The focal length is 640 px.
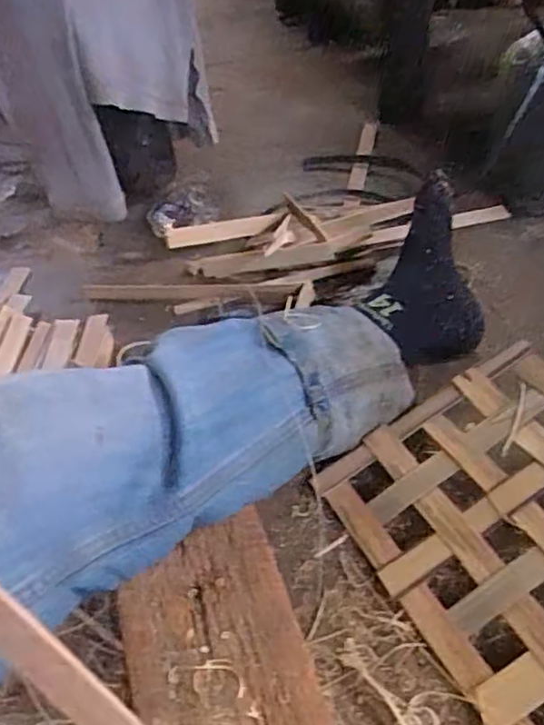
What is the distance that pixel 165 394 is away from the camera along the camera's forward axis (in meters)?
0.46

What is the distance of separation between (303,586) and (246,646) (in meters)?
0.09

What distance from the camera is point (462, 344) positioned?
0.64 m

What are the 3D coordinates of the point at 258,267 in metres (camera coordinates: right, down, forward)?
(-0.016, -0.115, 0.795)

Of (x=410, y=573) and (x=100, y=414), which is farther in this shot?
(x=410, y=573)

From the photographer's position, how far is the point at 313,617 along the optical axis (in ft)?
1.50

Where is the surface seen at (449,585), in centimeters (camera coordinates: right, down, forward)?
(13.3, 16.8, 46.5)

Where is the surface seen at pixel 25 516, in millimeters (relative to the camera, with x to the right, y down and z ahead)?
(-137, 86, 356)

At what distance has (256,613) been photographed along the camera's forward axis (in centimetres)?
41.5

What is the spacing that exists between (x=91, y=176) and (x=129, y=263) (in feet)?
0.60

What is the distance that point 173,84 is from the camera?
28.45 inches

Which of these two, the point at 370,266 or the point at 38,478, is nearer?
the point at 38,478

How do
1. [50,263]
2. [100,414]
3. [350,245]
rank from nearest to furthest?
[100,414]
[350,245]
[50,263]

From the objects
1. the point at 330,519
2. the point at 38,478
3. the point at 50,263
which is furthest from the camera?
the point at 50,263

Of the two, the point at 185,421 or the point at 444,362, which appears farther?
the point at 444,362

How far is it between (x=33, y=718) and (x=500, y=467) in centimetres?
38.5

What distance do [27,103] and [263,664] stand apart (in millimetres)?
577

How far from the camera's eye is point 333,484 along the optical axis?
537mm

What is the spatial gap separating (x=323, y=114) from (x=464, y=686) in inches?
39.19

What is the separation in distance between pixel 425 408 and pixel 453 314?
131mm

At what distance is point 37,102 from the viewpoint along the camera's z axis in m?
0.66

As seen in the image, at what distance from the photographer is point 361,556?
1.608 ft

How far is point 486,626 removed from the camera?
0.42 meters
